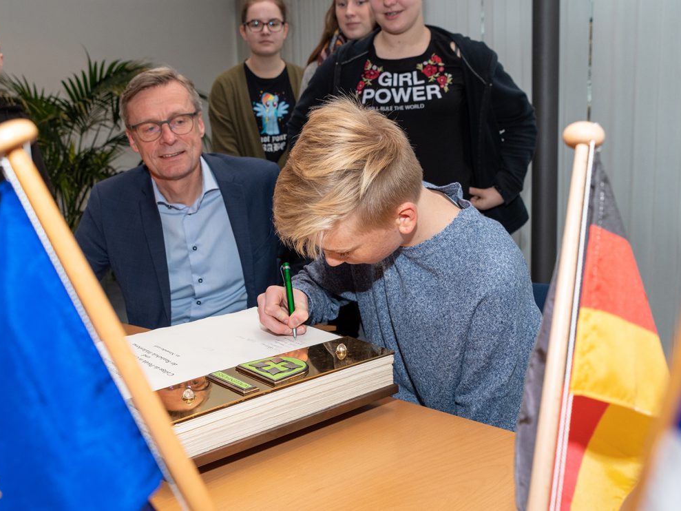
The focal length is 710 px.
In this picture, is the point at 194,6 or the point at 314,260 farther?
the point at 194,6

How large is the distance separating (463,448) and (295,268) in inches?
51.0

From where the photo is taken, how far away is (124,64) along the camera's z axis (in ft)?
18.8

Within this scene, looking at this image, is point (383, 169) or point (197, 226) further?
point (197, 226)

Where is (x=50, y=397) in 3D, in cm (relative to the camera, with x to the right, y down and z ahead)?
(-27, 13, 65)

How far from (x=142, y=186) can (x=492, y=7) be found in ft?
9.65

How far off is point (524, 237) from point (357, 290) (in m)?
2.99

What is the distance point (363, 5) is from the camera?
297 cm

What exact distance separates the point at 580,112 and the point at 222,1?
193 inches

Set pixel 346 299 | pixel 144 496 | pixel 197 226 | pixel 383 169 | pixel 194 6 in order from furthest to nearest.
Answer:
pixel 194 6, pixel 197 226, pixel 346 299, pixel 383 169, pixel 144 496

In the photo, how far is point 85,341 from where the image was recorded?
0.66 meters

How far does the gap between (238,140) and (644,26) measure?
209 cm

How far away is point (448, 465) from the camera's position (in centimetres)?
109

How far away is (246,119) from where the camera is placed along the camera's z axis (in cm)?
323

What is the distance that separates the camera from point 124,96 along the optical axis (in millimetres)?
2189

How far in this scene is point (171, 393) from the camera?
3.71 ft

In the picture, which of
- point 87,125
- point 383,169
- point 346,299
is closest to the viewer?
point 383,169

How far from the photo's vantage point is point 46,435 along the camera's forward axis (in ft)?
2.13

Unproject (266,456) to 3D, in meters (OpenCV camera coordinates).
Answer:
(-0.12, 0.33, 1.15)

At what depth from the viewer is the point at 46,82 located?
6.67 m

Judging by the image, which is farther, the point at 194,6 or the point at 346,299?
the point at 194,6

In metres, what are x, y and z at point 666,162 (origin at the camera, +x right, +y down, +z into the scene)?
(1.63, -0.47, 3.58)

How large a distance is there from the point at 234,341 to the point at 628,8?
3096 mm
